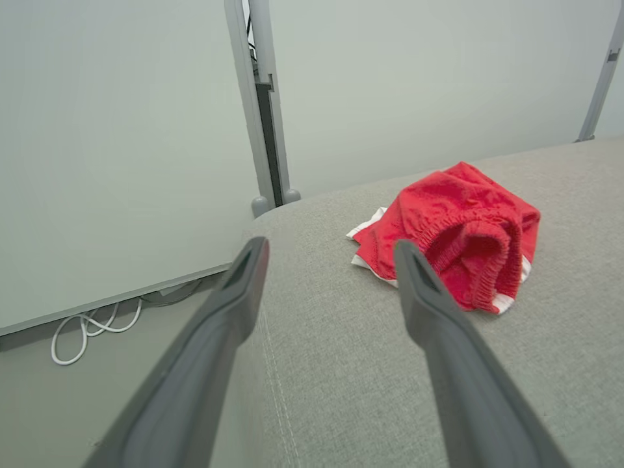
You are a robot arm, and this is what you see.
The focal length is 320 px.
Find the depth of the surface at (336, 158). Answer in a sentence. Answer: I'd estimate 77.1 cm.
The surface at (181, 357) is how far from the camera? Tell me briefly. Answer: 6.7 cm.
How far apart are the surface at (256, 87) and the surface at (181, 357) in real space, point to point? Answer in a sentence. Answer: That's roughly 66.1 cm.
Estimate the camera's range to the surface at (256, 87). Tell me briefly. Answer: Maybe 64.0 cm.
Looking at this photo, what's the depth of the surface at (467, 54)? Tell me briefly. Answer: 72.7 cm from the camera.
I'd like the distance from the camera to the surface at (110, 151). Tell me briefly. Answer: Approximately 60.6 cm.
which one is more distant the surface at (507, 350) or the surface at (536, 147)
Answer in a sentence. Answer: That would be the surface at (536, 147).
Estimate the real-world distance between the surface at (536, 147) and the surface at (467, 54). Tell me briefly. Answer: Close to 46.4 cm.
